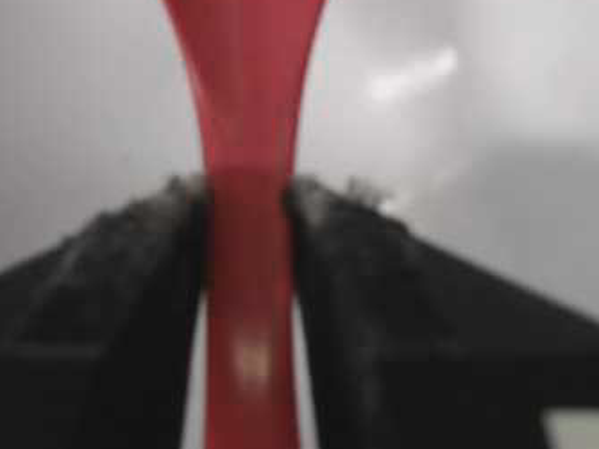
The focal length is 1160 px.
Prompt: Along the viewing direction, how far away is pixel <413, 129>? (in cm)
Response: About 21.8 centimetres from the camera.

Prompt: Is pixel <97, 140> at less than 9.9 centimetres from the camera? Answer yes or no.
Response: No

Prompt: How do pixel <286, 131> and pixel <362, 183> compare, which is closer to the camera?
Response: Pixel <286, 131>.

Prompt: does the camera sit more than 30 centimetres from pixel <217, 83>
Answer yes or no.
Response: No

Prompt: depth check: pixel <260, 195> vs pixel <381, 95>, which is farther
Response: I think pixel <381, 95>.

